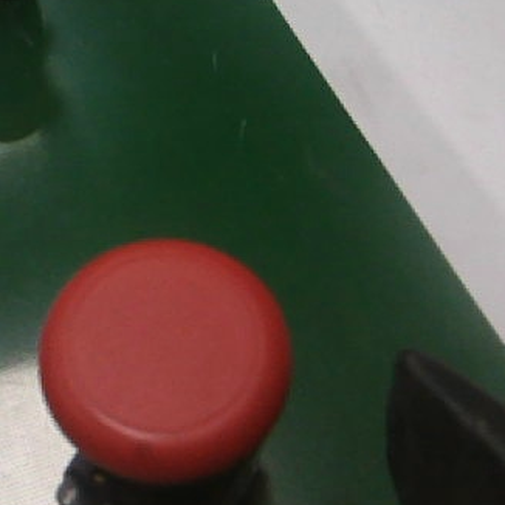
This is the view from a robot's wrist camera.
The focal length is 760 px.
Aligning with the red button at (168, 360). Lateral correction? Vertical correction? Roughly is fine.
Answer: Right by 1 millimeter / up by 8 millimeters.
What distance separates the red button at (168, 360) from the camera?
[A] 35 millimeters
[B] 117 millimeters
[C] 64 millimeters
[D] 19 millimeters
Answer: B
